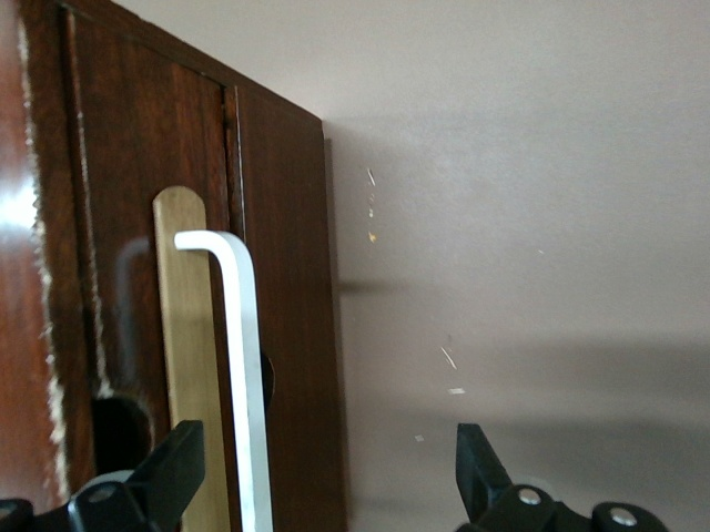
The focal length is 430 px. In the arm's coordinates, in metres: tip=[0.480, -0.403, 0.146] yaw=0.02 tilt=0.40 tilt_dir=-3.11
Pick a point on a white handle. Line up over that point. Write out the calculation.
White handle: at (233, 255)
Where the gripper would land: (429, 337)
Gap right in the picture ≈ -0.045 m
Gap up in the picture ≈ 0.068 m
Picture right, in the arm's axes = (cos(yaw), sin(yaw)) = (cos(0.02), sin(0.02)) = (1.000, 0.020)
Picture up, in the arm's axes = (-sin(yaw), cos(yaw)) = (-0.020, 1.000)
Move = gap right × picture right + gap up × picture up = -0.045 × (1.000, 0.020) + 0.068 × (-0.020, 1.000) = (-0.046, 0.067) m
Target = tip + move = (0.480, -0.403) + (-0.046, 0.067) = (0.434, -0.336) m
Length of the move = √((-0.046)² + 0.067²) = 0.081 m
Already lined up (within 0.02 m)? 0.081 ≥ 0.02, so no
